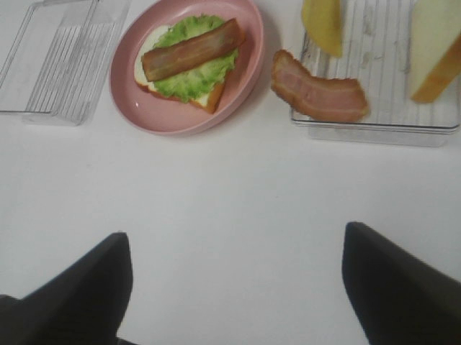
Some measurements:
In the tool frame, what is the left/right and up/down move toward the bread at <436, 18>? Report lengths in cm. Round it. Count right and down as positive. 17, -7
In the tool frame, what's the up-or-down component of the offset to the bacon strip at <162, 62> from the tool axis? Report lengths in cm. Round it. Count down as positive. -3
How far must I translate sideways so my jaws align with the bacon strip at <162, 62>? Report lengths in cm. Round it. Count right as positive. -7
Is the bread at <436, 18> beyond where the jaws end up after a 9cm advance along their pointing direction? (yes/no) Yes.
